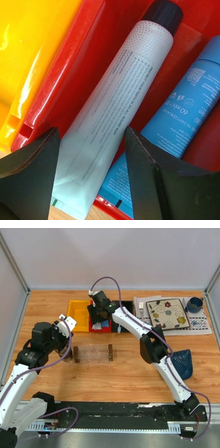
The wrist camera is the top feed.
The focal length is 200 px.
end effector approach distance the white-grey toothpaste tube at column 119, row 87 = 2 centimeters.
